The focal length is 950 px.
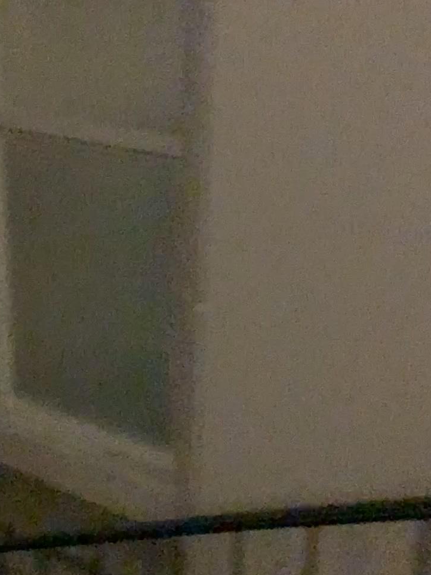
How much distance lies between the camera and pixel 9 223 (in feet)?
7.92

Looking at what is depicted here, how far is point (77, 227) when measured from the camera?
7.58 feet

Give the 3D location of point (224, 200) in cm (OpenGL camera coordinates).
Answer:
(2, 16, -177)

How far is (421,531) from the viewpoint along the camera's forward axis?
1744 mm

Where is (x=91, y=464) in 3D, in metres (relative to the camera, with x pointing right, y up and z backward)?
(-0.33, -0.46, -2.51)

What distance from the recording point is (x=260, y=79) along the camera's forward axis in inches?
65.0

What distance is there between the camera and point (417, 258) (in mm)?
1599

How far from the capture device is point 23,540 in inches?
94.0

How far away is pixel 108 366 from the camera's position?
240cm

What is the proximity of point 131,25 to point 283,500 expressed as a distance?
1046 mm

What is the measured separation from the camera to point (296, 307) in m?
1.75

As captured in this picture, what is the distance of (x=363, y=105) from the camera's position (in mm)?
1567

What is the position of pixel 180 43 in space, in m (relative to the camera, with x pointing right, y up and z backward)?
(-0.07, 0.51, -1.98)
